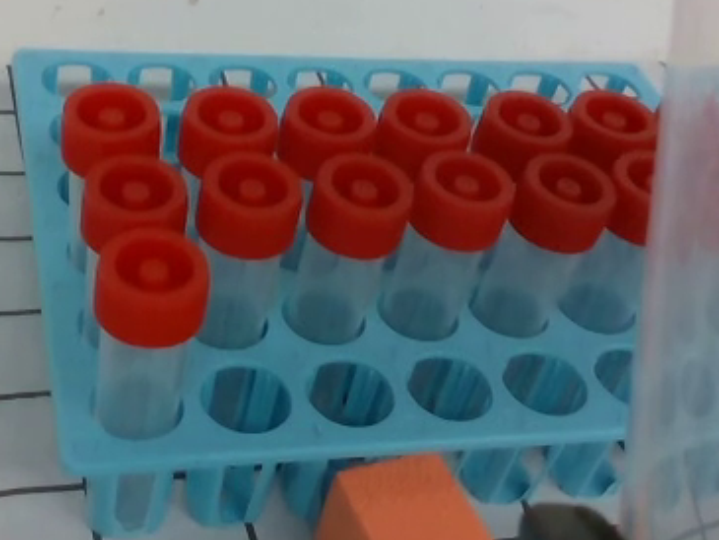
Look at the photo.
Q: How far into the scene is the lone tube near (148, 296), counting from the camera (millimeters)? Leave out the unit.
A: 287
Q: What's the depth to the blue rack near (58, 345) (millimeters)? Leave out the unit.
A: 346
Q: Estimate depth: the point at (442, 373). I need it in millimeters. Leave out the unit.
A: 382
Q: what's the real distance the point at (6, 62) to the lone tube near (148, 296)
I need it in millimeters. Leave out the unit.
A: 282
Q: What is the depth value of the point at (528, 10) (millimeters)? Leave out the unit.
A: 604
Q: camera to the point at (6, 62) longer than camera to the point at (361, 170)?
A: Yep.
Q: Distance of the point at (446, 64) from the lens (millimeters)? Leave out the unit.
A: 528
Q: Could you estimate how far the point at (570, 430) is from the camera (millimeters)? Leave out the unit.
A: 364
